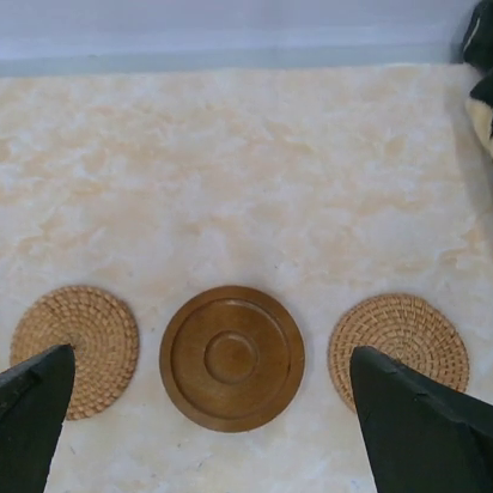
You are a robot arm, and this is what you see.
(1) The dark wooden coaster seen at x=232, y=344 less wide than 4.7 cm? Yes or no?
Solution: No
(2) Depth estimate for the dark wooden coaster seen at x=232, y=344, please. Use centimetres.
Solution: The depth is 35.7 cm.
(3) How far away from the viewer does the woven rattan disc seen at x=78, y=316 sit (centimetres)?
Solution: Maybe 37.9 cm.
